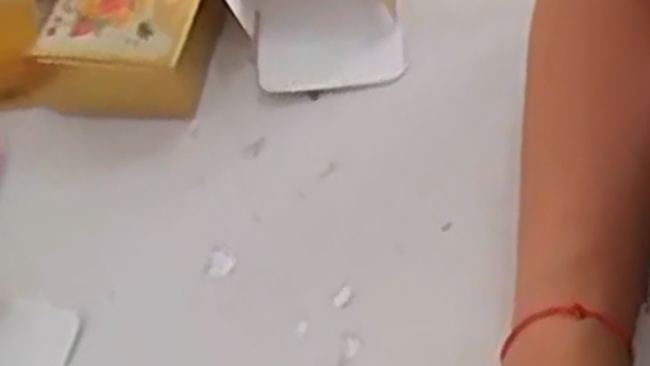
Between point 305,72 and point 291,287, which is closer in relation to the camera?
point 291,287

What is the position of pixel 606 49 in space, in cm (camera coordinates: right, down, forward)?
(10.9, -5.2, 37.9)

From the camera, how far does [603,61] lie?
378 mm

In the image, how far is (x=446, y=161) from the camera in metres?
0.443

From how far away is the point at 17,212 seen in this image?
48.8 centimetres

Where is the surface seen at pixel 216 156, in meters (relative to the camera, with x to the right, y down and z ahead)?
(-0.049, -0.013, 0.477)

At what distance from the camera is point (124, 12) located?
0.479 metres

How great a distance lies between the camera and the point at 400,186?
1.453 ft

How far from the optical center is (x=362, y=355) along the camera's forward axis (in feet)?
1.335

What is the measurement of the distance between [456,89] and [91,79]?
0.170 meters

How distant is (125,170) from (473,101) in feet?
0.542

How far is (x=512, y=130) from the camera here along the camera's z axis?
43.9 cm

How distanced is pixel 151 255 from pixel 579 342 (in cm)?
20.7

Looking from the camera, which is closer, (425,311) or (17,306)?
(425,311)

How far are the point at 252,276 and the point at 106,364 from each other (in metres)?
0.067

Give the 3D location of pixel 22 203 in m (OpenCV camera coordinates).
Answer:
(-0.137, 0.008, 0.489)

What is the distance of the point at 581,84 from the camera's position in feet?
1.245

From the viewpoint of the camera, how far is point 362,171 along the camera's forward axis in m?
0.454

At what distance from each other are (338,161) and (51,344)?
14.1cm

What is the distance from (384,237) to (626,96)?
121mm
